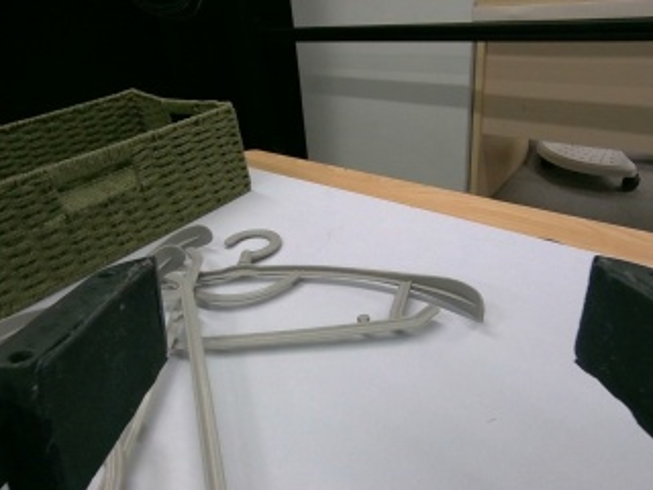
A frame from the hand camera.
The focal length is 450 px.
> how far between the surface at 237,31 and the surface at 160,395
about 1356 mm
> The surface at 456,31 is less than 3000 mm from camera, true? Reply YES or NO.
YES
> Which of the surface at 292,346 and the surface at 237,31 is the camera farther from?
the surface at 237,31
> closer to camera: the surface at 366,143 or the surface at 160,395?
the surface at 160,395
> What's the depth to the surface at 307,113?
about 1833 mm
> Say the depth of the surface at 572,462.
about 247 mm
